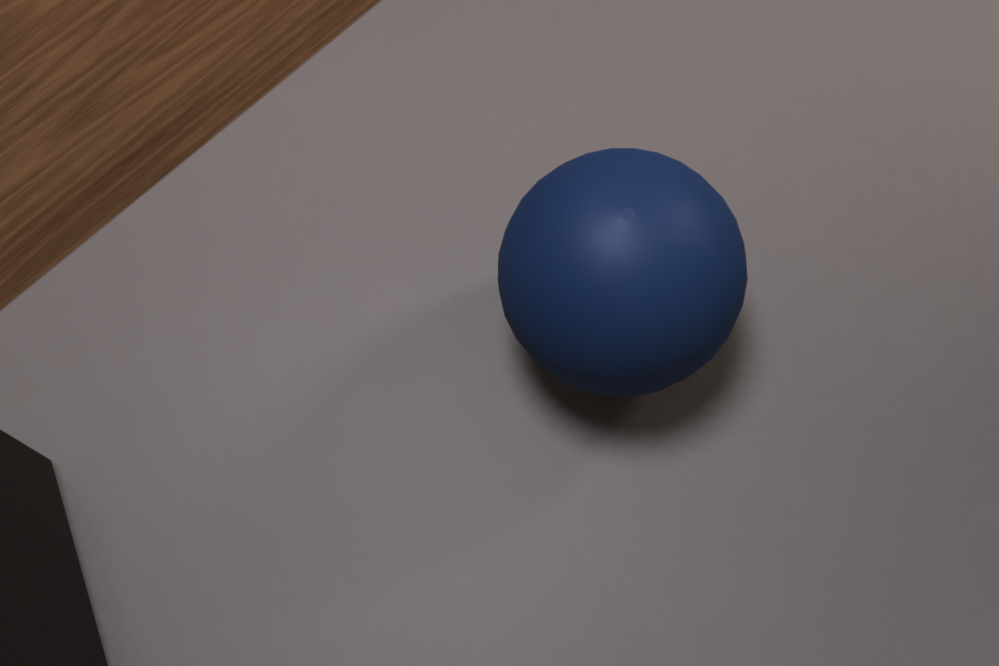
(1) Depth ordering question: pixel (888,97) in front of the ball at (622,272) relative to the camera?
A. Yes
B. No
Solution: B
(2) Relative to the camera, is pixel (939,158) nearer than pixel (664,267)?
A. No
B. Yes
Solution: A
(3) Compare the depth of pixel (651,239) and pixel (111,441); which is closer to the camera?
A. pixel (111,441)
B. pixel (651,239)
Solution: B
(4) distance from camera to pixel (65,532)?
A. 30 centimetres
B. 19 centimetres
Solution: A
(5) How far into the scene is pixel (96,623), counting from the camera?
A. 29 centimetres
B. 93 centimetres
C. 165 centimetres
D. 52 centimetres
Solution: A
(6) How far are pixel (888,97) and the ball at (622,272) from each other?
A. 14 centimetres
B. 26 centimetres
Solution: A
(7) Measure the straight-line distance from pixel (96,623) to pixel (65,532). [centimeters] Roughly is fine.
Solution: 3 centimetres.
